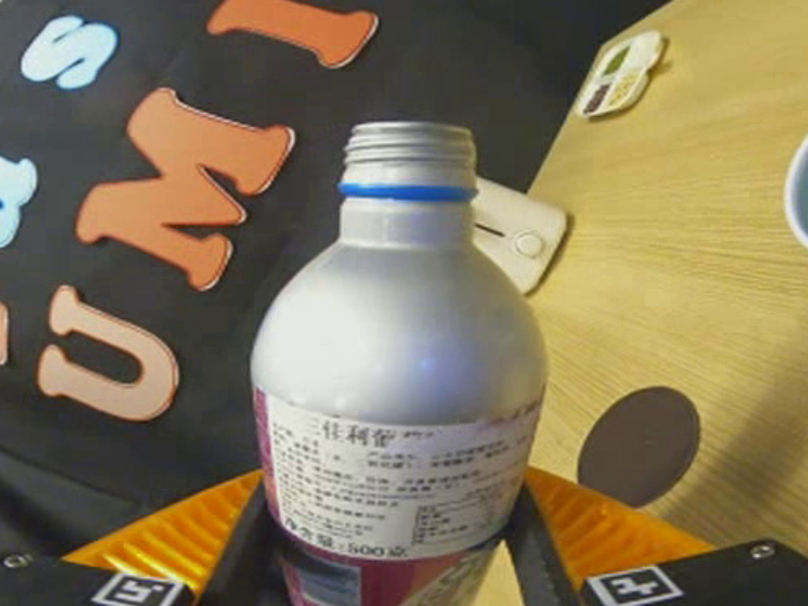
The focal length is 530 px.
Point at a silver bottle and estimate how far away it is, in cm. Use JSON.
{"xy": [398, 365], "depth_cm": 9.3}
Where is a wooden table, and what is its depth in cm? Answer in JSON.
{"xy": [782, 448], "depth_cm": 20.9}
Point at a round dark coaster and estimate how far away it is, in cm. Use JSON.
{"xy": [639, 445], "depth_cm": 31.4}
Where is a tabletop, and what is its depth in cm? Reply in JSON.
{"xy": [750, 365], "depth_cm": 25.6}
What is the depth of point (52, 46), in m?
0.79
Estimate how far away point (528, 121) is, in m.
0.79
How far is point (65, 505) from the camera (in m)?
1.06
